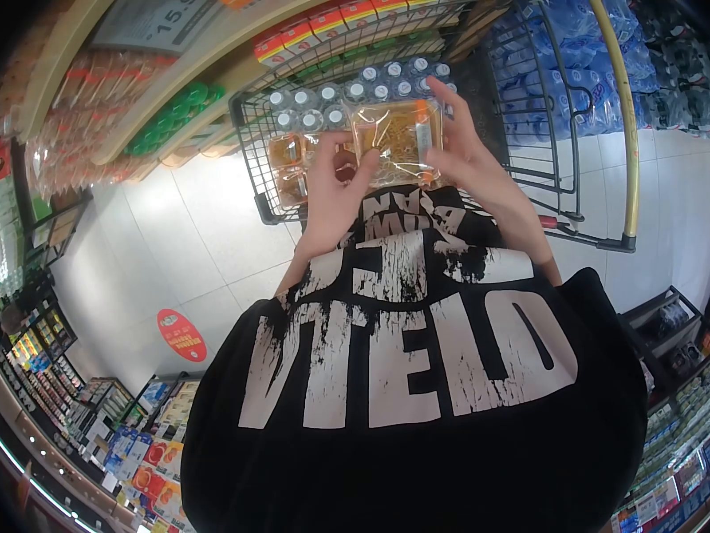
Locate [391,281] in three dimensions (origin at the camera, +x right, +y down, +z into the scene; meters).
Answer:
(0.037, 0.015, 0.274)

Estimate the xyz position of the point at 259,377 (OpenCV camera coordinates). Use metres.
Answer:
(-0.084, 0.096, 0.216)

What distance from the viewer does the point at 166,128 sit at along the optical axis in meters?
0.553

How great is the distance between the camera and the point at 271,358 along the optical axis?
23.3 cm

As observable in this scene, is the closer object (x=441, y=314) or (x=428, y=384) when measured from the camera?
(x=428, y=384)

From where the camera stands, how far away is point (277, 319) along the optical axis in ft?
0.861

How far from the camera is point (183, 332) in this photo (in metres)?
1.975

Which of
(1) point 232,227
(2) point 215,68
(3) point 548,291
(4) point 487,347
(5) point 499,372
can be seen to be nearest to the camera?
(5) point 499,372

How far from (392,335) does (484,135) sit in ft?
1.815

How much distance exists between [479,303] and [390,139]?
0.189 m

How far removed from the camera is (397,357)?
0.211 m

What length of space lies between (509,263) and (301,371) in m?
0.216

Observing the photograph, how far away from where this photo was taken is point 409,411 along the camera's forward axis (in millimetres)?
166

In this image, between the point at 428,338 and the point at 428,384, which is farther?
the point at 428,338

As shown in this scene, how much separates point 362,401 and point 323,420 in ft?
0.106

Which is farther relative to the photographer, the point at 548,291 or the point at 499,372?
the point at 548,291

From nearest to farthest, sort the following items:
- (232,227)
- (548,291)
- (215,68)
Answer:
1. (548,291)
2. (215,68)
3. (232,227)

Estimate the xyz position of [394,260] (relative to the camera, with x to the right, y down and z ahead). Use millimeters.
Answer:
(41, -6, 285)

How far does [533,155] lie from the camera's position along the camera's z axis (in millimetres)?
932

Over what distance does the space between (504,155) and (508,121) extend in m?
0.376

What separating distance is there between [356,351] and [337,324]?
2.7 centimetres

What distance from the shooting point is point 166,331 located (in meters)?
2.020

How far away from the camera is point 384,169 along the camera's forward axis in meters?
0.283
